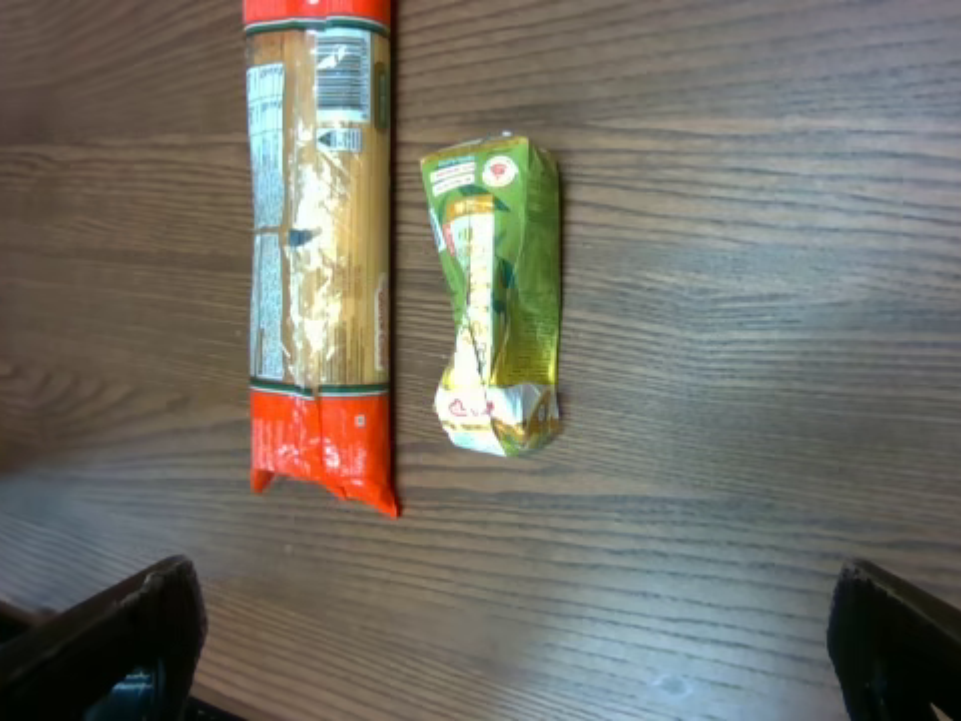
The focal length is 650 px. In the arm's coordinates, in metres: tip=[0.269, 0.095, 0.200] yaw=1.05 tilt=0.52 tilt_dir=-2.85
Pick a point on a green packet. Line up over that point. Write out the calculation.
Green packet: at (489, 177)
Going straight down, the gripper lands at: (693, 402)
Error right in the picture ~ -0.082 m
Error up in the picture ~ 0.096 m
Picture right, in the arm's axes = (cos(yaw), sin(yaw)) = (cos(1.05), sin(1.05)) = (0.498, 0.867)
Picture up, in the arm's axes = (-sin(yaw), cos(yaw)) = (-0.867, 0.498)
Move = error right * picture right + error up * picture up = -0.082 * (0.498, 0.867) + 0.096 * (-0.867, 0.498) = (-0.124, -0.023) m
Target = tip + move = (0.269, 0.095) + (-0.124, -0.023) = (0.145, 0.072) m
Distance to move = sqrt((-0.124)**2 + (-0.023)**2) = 0.126 m
Lined up before the move (within 0.02 m)? 0.126 >= 0.02, so no
